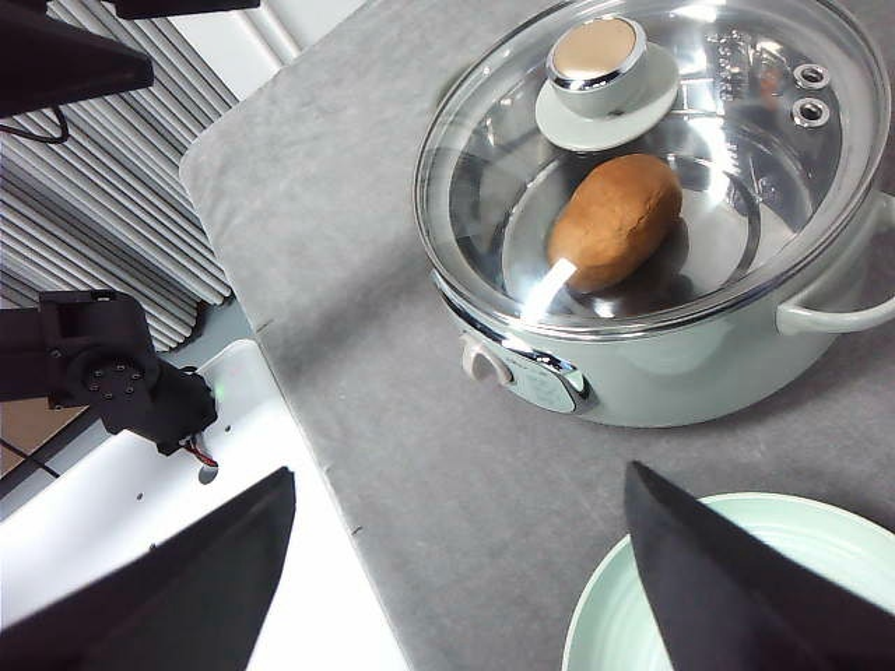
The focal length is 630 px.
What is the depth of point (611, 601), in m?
0.35
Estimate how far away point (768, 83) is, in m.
0.35
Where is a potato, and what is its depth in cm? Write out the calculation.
Location: (623, 210)
Endpoints: (575, 265), (664, 164)
Size in pixels = sqrt((664 - 575)**2 + (265 - 164)**2) = 135 px
Physical size ~ 7.8 cm
Depth = focal length * physical size / size in pixels = 630 * 7.8 / 135 = 36.4 cm
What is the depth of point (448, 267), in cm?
35.3
